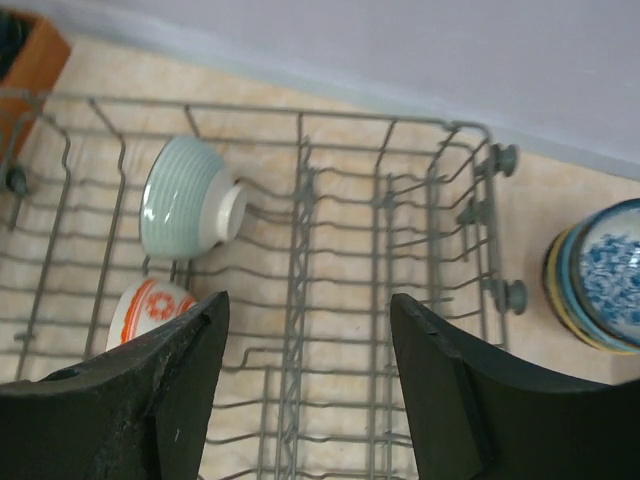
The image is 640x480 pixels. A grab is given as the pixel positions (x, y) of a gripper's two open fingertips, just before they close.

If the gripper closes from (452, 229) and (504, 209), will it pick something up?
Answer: Yes

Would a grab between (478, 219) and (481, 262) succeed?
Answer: No

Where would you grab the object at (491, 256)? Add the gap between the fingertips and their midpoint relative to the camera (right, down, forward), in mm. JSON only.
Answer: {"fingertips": [[457, 241], [501, 240]], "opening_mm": 40, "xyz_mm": [143, -2, 350]}

